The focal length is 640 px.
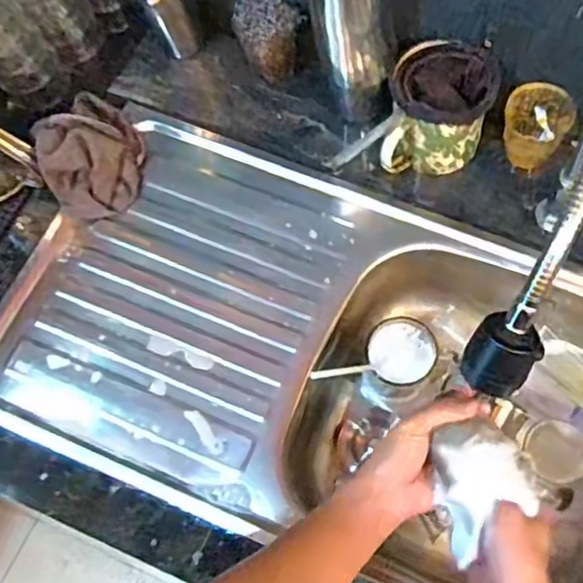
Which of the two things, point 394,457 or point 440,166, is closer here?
point 394,457

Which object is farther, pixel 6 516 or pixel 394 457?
pixel 6 516

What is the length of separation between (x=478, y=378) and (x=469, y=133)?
34.1cm

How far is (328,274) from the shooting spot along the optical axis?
2.315 feet

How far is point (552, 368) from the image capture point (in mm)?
702

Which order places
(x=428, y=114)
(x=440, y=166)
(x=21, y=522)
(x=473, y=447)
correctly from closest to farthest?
(x=473, y=447) < (x=428, y=114) < (x=440, y=166) < (x=21, y=522)

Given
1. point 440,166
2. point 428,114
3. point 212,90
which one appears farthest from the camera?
point 212,90

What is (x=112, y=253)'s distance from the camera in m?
0.763

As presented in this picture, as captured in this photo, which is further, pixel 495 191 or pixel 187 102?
pixel 187 102

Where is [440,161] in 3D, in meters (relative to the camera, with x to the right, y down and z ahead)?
(0.168, -0.144, 0.713)

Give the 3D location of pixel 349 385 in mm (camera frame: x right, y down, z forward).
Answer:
(70, 113, 751)

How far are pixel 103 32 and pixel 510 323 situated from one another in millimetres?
655

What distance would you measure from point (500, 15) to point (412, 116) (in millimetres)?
130

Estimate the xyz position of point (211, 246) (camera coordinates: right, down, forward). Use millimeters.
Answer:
(-89, -49, 752)

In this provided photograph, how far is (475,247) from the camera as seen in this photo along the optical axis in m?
0.713

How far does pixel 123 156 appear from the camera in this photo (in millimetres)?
769

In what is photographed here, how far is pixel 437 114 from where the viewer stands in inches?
25.48

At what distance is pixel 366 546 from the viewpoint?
0.491 metres

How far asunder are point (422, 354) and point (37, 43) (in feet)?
1.771

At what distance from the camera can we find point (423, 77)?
697mm

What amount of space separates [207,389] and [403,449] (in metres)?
0.247

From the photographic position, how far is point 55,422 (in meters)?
0.680

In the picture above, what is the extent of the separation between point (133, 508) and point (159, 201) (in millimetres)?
346
